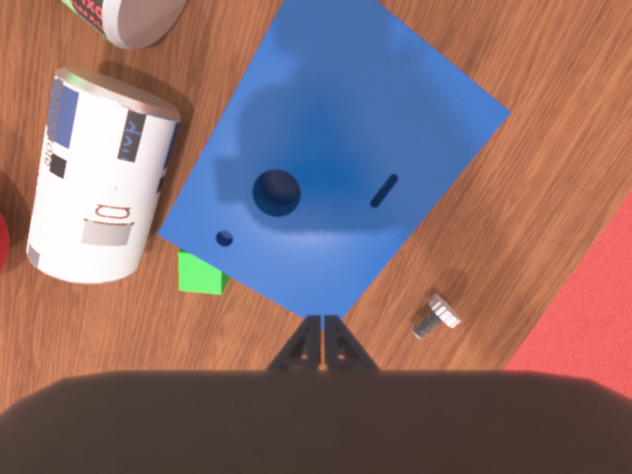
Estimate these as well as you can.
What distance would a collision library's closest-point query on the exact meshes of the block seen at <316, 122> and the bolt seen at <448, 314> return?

Approx. 7.6 centimetres.

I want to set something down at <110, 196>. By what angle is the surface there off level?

Approx. 34°.

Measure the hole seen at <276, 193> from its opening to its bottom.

Approx. 2.5 centimetres.

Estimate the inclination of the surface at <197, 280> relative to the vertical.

Approx. 90°.

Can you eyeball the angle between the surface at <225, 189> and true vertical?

Approx. 90°.

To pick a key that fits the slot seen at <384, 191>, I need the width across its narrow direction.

Approx. 0.5 centimetres.

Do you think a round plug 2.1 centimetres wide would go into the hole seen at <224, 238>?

No.

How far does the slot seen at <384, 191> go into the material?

Approx. 0.9 centimetres.

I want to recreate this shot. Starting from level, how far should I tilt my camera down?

Approx. 70°.

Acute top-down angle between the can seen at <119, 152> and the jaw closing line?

Approx. 65°.

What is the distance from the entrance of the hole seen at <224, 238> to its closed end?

Approx. 0.9 centimetres.

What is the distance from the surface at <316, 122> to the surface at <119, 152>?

Approx. 11.1 centimetres.

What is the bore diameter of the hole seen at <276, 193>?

Approx. 2.6 centimetres.

